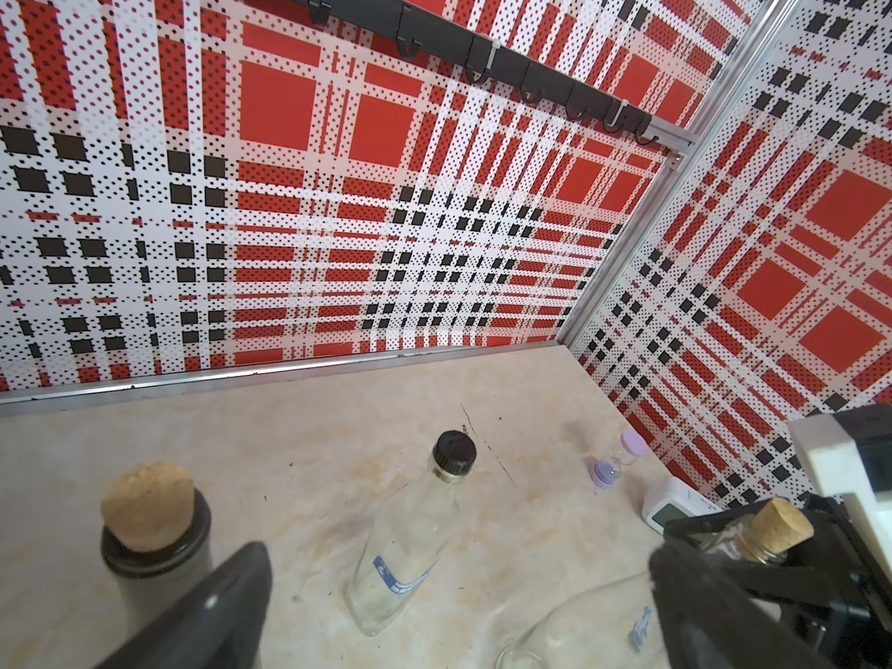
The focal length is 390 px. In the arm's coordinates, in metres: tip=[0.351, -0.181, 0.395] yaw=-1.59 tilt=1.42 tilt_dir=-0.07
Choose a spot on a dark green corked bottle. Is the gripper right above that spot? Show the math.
Dark green corked bottle: pixel (154, 540)
Spot straight below the gripper: below the picture
Error right in the picture: about -0.080 m
Error up in the picture: about 0.014 m
Picture right, in the arm's axes = (cos(yaw), sin(yaw)) = (cos(-1.59), sin(-1.59)) = (-0.019, -1.000)
Picture up, in the arm's axes = (-sin(yaw), cos(yaw)) = (1.000, -0.019)
Move = error right * picture right + error up * picture up = -0.080 * (-0.019, -1.000) + 0.014 * (1.000, -0.019) = (0.016, 0.080) m
New position = tip + move = (0.351, -0.181) + (0.016, 0.080) = (0.367, -0.101) m
Length of the move = sqrt(0.016^2 + 0.080^2) = 0.082 m
Lined up (within 0.02 m)? 0.082 >= 0.02, so no
